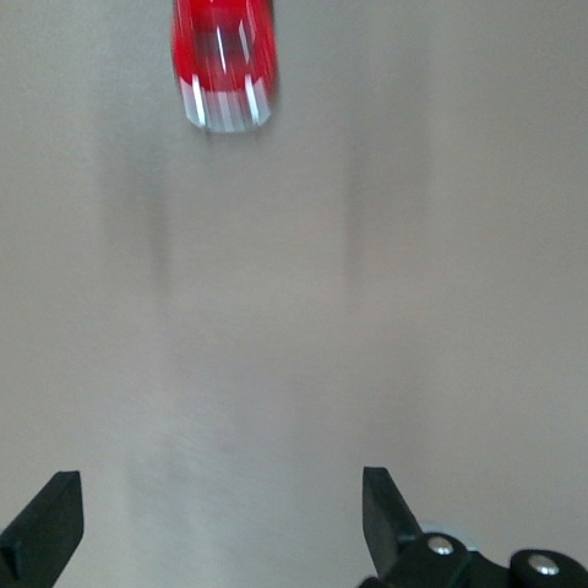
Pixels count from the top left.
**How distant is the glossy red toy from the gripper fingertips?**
17.2 cm

